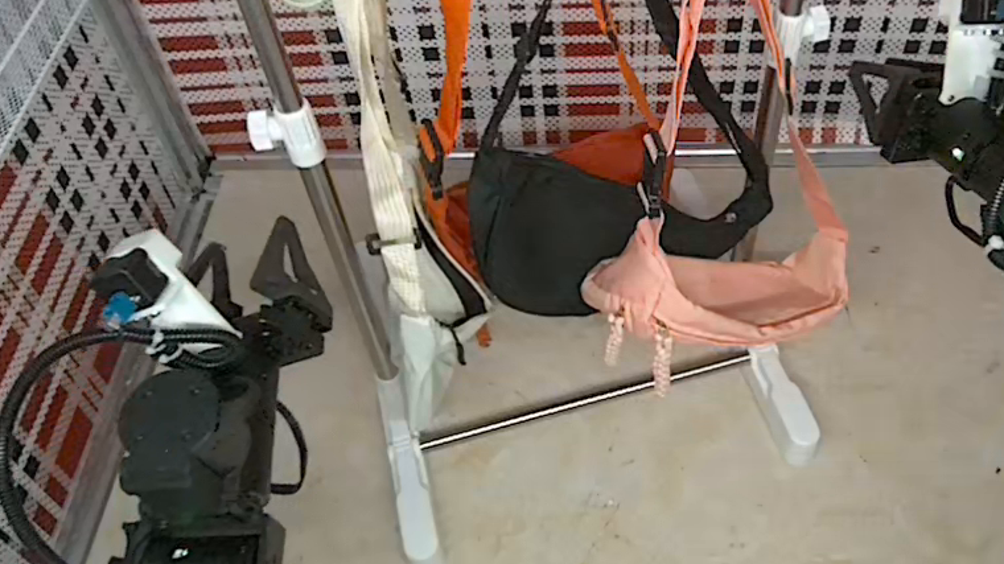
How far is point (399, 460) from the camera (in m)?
0.931
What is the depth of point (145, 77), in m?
1.125
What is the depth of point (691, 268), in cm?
94.0
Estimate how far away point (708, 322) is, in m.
0.810
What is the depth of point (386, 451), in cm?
93.7
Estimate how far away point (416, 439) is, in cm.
94.2
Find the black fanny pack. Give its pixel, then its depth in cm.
(540, 230), 83.4 cm
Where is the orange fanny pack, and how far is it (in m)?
(451, 197), 0.834 m
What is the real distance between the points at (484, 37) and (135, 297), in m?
0.640
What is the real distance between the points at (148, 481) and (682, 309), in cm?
42.1
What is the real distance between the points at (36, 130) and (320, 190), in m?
0.397
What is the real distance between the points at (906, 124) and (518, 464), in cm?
49.6
